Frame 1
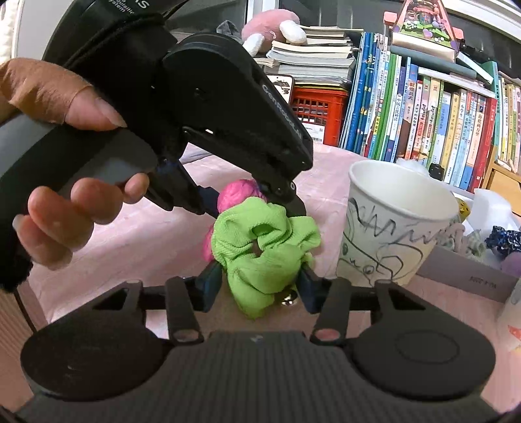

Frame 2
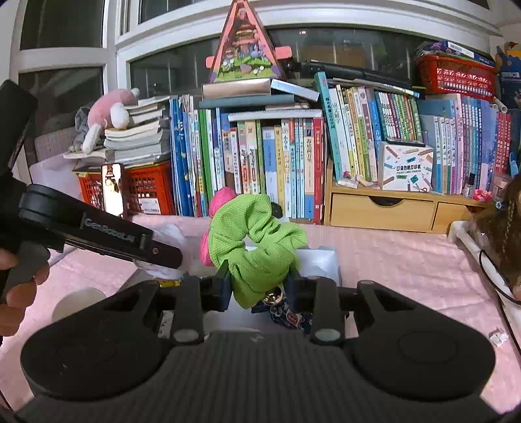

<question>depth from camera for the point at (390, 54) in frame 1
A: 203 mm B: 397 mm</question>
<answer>B: 397 mm</answer>
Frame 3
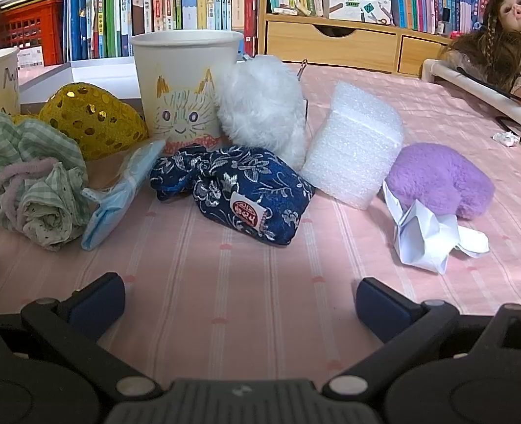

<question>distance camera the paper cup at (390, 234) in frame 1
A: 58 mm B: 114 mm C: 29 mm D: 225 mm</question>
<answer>B: 114 mm</answer>
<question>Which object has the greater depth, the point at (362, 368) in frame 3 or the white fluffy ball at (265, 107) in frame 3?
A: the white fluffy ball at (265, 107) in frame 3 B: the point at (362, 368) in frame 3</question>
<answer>A: the white fluffy ball at (265, 107) in frame 3</answer>
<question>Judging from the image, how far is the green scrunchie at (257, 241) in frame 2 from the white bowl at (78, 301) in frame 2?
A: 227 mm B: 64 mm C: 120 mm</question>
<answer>A: 227 mm</answer>
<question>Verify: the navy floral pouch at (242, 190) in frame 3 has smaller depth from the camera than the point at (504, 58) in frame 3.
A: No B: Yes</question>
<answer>B: Yes</answer>
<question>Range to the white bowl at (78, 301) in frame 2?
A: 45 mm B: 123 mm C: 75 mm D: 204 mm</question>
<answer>D: 204 mm</answer>
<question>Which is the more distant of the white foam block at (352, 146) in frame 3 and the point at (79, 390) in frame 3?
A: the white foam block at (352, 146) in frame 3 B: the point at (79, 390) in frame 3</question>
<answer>A: the white foam block at (352, 146) in frame 3</answer>
